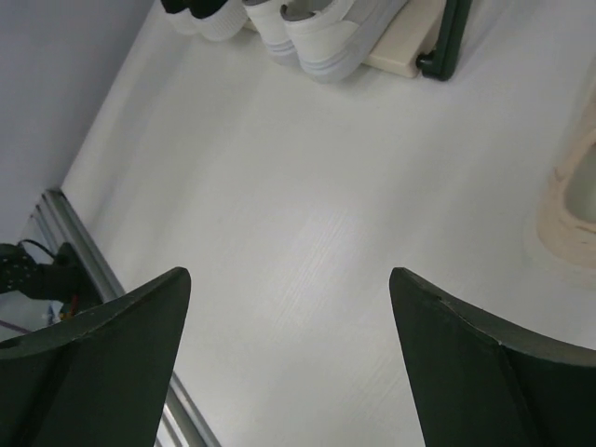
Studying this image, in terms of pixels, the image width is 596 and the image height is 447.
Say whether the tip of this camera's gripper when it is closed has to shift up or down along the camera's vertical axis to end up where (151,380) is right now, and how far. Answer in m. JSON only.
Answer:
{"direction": "down", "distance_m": 0.026}

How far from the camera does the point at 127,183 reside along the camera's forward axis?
64.1 cm

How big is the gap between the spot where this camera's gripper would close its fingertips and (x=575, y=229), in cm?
18.4

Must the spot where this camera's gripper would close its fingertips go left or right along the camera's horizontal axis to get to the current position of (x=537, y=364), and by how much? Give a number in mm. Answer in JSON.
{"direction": "right", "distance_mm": 44}

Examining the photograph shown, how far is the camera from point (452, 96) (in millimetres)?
347

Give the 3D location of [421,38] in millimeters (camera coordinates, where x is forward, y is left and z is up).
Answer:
(349, -119, 182)

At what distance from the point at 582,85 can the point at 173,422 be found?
557 mm

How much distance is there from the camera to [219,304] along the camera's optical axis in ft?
1.507

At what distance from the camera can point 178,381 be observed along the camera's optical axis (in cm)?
47.1

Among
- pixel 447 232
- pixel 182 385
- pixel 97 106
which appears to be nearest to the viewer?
pixel 447 232

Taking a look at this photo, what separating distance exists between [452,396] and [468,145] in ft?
0.944

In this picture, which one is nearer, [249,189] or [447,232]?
[447,232]

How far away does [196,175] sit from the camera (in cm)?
53.7

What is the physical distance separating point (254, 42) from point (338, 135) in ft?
0.744

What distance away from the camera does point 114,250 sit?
2.033 feet

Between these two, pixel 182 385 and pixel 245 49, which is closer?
pixel 182 385

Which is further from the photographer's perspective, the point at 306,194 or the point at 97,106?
the point at 97,106

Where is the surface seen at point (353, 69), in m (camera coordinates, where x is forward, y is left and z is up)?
(0.376, -0.058, 0.163)

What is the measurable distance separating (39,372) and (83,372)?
0.045 feet

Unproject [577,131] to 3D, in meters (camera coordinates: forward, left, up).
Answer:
(0.283, -0.220, 0.075)

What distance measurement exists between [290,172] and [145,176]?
0.987ft

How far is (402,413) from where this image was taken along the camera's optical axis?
0.313m

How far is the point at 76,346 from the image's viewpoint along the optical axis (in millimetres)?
73

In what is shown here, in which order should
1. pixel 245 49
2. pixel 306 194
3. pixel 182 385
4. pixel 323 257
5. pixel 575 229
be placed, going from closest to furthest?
1. pixel 575 229
2. pixel 323 257
3. pixel 306 194
4. pixel 182 385
5. pixel 245 49

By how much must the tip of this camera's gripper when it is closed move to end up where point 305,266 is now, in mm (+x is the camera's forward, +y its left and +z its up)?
(250, -13, -24)

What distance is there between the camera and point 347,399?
1.125 ft

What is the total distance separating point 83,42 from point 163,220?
18.47 inches
